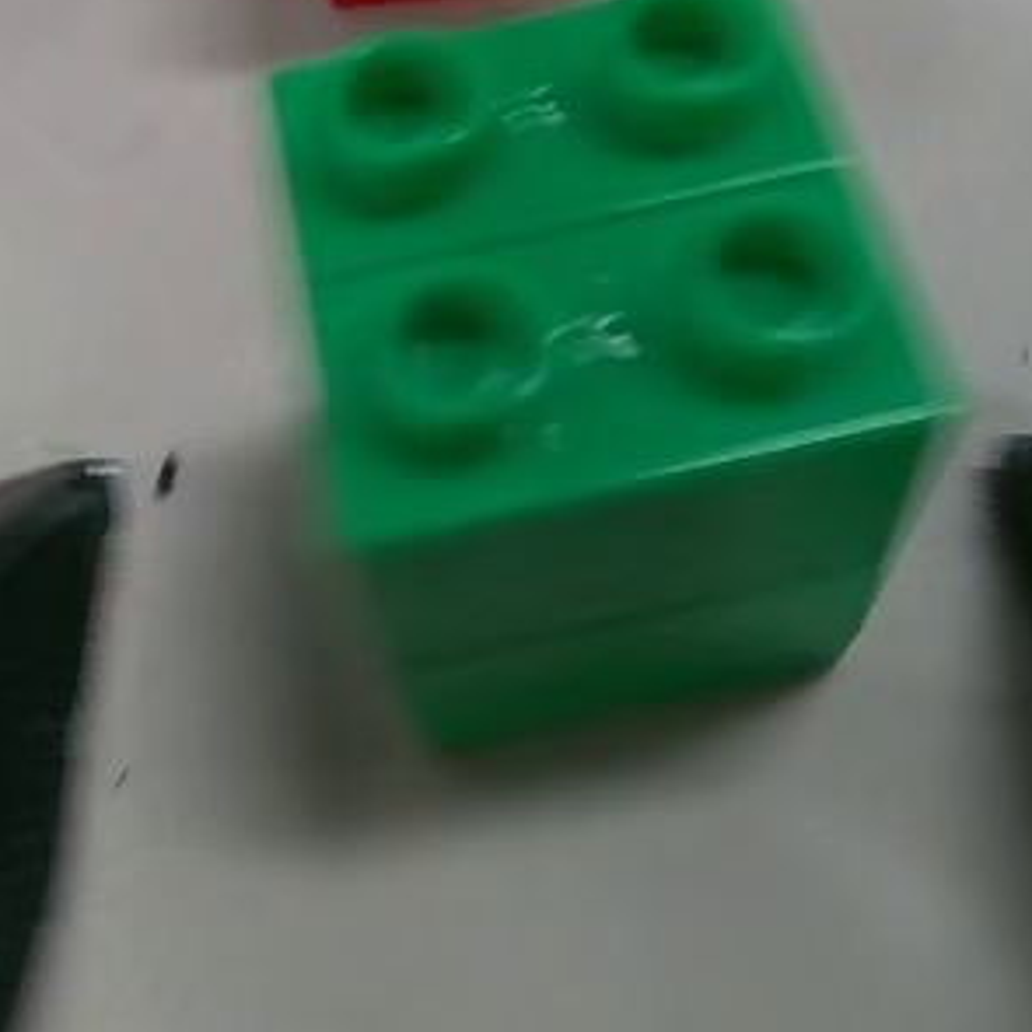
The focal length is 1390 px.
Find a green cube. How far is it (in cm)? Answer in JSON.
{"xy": [638, 390], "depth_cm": 7.5}
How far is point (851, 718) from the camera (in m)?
0.096
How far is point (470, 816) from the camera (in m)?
0.095
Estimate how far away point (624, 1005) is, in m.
0.089
